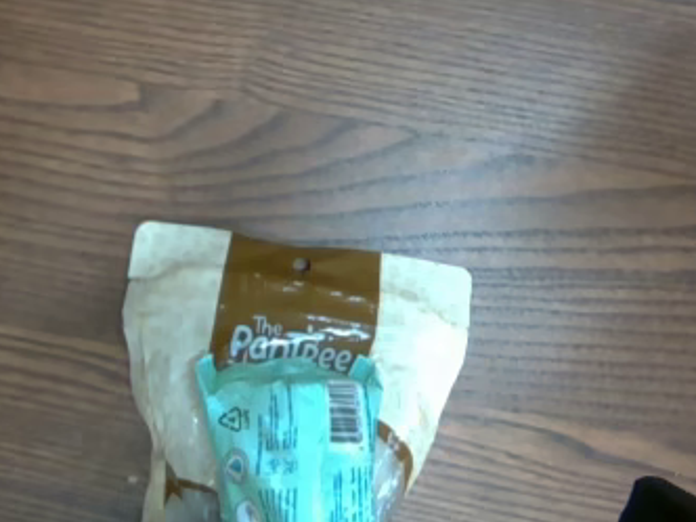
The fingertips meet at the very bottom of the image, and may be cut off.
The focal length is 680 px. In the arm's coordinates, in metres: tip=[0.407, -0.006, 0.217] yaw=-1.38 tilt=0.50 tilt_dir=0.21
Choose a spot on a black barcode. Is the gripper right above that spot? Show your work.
Black barcode: at (346, 390)
Where the gripper would land: (285, 369)
Error right in the image: about 0.025 m
Error up in the image: about -0.008 m
Image right, in the arm's axes = (cos(yaw), sin(yaw)) = (cos(-1.38), sin(-1.38)) = (0.190, -0.982)
Image up, in the arm's axes = (-sin(yaw), cos(yaw)) = (0.982, 0.190)
Move = error right * image right + error up * image up = 0.025 * (0.190, -0.982) + (-0.008) * (0.982, 0.190) = (-0.003, -0.026) m
Target = tip + move = (0.407, -0.006) + (-0.003, -0.026) = (0.404, -0.032) m
Length of the move = sqrt((-0.003)^2 + (-0.026)^2) = 0.026 m
Lined up (within 0.02 m)? 0.026 >= 0.02, so no
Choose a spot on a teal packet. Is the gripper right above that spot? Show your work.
Teal packet: at (290, 409)
Where the gripper would land: (285, 369)
Error right in the image: about 0.001 m
Error up in the image: about -0.015 m
Image right, in the arm's axes = (cos(yaw), sin(yaw)) = (cos(-1.38), sin(-1.38)) = (0.190, -0.982)
Image up, in the arm's axes = (-sin(yaw), cos(yaw)) = (0.982, 0.190)
Move = error right * image right + error up * image up = 0.001 * (0.190, -0.982) + (-0.015) * (0.982, 0.190) = (-0.015, -0.004) m
Target = tip + move = (0.407, -0.006) + (-0.015, -0.004) = (0.392, -0.010) m
Length of the move = sqrt((-0.015)^2 + (-0.004)^2) = 0.016 m
Lined up (within 0.02 m)? 0.016 < 0.02, so yes
